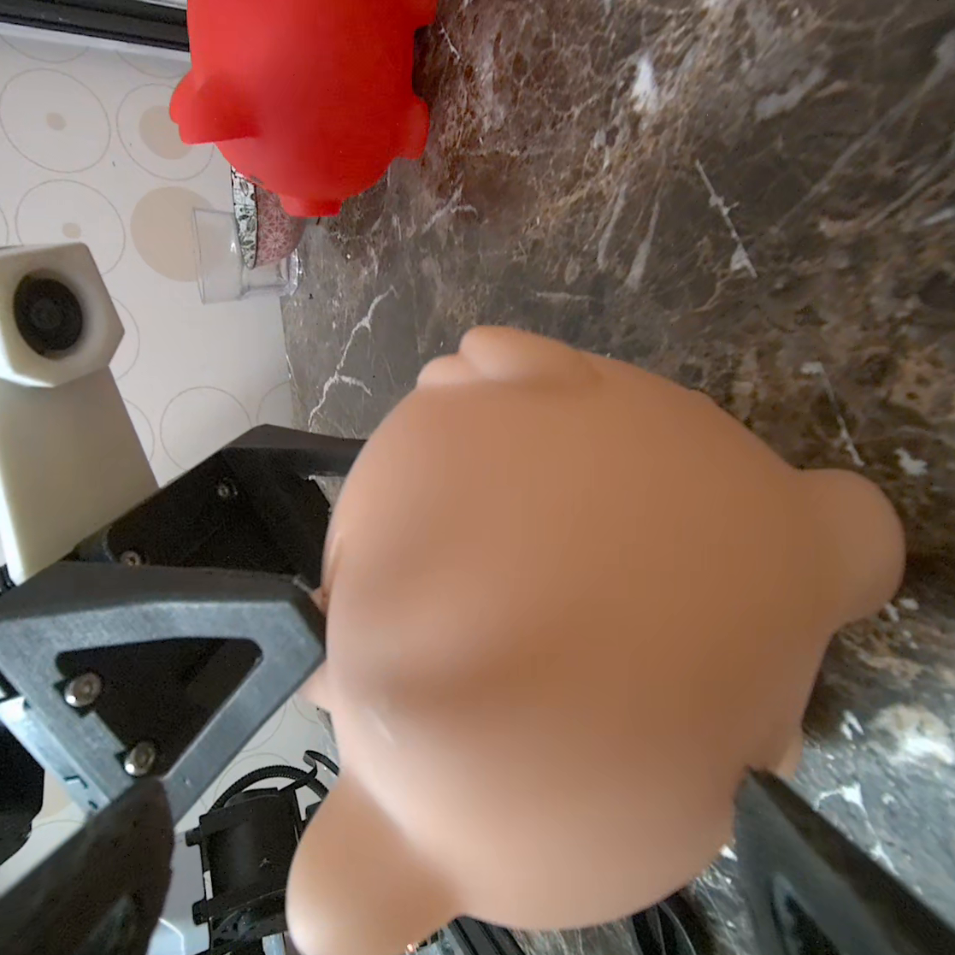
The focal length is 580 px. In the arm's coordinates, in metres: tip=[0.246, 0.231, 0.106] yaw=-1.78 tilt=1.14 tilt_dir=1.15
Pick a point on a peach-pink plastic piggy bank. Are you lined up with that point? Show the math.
Peach-pink plastic piggy bank: at (594, 580)
Where the gripper would land if lowered straight down: (828, 665)
Offset right in the image ≈ 0.006 m, after correcting for the viewing angle (in raw pixels, the point is left of the landing spot)
Offset up in the image ≈ 0.037 m
Image right, in the arm's axes = (cos(yaw), sin(yaw)) = (cos(-1.78), sin(-1.78)) = (-0.208, -0.978)
Image up, in the arm's axes = (-sin(yaw), cos(yaw)) = (0.978, -0.208)
Move = offset right × image right + offset up × image up = 0.006 × (-0.208, -0.978) + 0.037 × (0.978, -0.208) = (0.035, -0.014) m
Target = tip + move = (0.246, 0.231) + (0.035, -0.014) = (0.281, 0.217) m
Distance to move = √(0.035² + (-0.014)²) = 0.038 m
Lined up (within 0.02 m)? 0.038 ≥ 0.02, so no
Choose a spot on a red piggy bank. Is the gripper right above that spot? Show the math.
Red piggy bank: at (297, 95)
Where the gripper would land if lowered straight down: (828, 665)
Offset right in the image ≈ -0.207 m
Offset up in the image ≈ 0.155 m
Image right, in the arm's axes = (cos(yaw), sin(yaw)) = (cos(-1.78), sin(-1.78)) = (-0.208, -0.978)
Image up, in the arm's axes = (-sin(yaw), cos(yaw)) = (0.978, -0.208)
Move = offset right × image right + offset up × image up = -0.207 × (-0.208, -0.978) + 0.155 × (0.978, -0.208) = (0.195, 0.170) m
Target = tip + move = (0.246, 0.231) + (0.195, 0.170) = (0.441, 0.401) m
Distance to move = √(0.195² + 0.170²) = 0.259 m
Lined up (within 0.02 m)? 0.259 ≥ 0.02, so no
